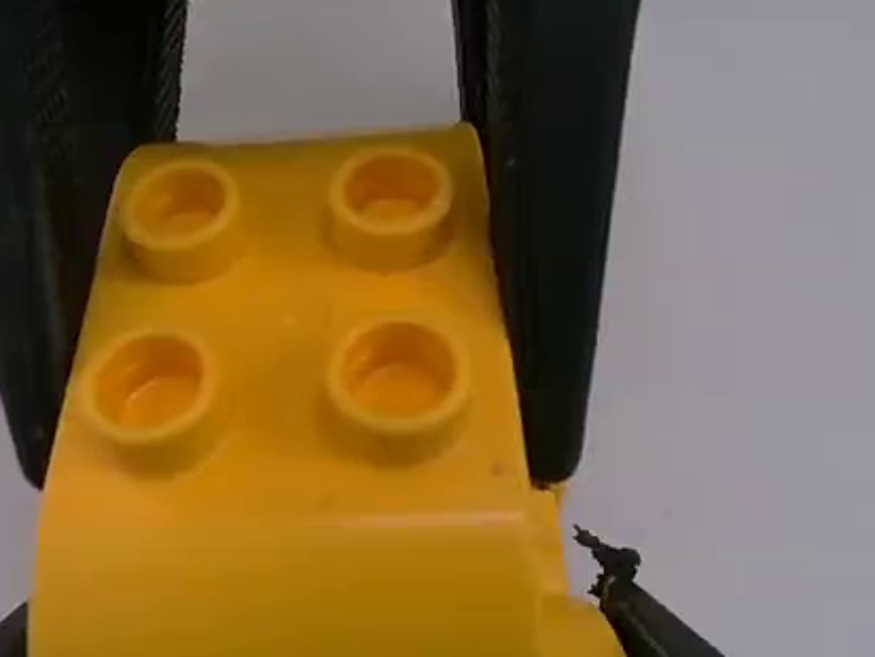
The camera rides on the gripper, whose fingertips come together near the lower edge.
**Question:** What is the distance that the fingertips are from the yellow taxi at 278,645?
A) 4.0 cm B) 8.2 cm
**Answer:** A

